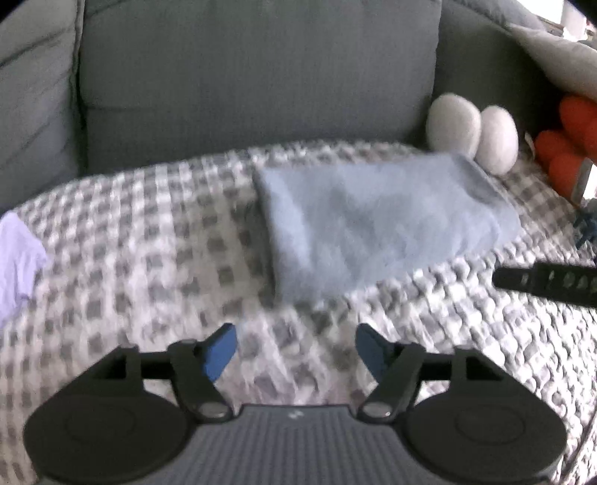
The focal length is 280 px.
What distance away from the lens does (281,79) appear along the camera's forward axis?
13.28 inches

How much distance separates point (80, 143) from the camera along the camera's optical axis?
0.388 metres

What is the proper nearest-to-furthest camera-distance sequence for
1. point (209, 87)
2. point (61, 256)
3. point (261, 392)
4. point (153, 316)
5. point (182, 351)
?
point (182, 351)
point (261, 392)
point (153, 316)
point (61, 256)
point (209, 87)

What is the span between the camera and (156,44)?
269 mm

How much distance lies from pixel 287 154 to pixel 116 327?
33.7 centimetres

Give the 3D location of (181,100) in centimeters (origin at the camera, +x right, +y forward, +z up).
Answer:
(-16.3, 32.8, 23.3)

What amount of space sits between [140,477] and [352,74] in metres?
0.470

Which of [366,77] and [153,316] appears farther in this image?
[366,77]

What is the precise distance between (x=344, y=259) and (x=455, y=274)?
0.496ft

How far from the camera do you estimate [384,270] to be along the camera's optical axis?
0.837 feet

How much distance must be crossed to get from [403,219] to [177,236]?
0.256 meters

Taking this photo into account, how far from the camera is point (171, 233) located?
1.025 feet

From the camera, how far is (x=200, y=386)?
2.79 inches

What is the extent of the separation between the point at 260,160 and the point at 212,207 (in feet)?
0.380

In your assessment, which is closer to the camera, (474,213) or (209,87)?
(474,213)

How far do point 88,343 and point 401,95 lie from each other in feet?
1.841

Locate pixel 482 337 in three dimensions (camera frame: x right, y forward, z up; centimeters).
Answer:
(20.0, 24.1, -8.0)

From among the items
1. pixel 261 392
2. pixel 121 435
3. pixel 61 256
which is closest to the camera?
pixel 121 435

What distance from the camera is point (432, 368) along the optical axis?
0.084 meters

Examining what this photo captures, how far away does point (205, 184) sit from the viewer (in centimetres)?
36.7

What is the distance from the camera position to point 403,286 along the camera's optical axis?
282 millimetres

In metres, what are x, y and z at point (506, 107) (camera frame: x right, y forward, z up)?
(0.499, 0.438, 0.368)

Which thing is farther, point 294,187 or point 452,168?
point 452,168
